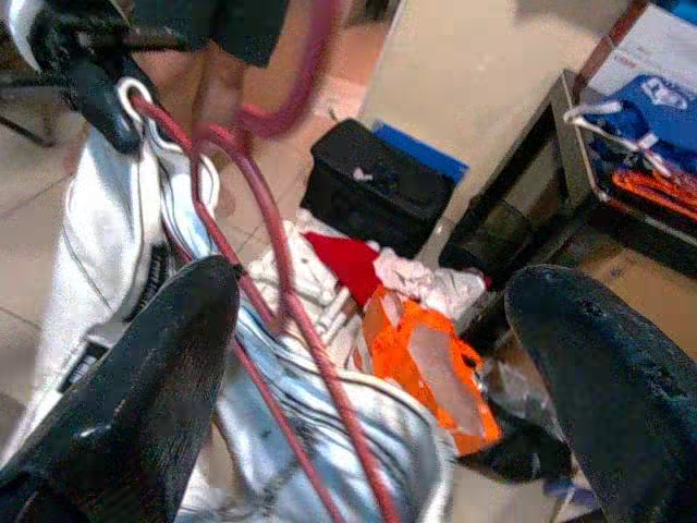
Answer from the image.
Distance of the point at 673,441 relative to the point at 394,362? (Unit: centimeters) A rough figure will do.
88 cm

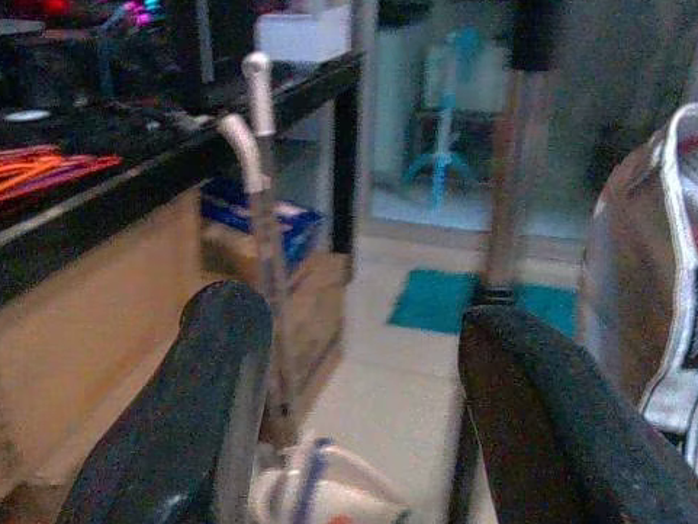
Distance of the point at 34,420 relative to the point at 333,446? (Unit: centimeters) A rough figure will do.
59 cm

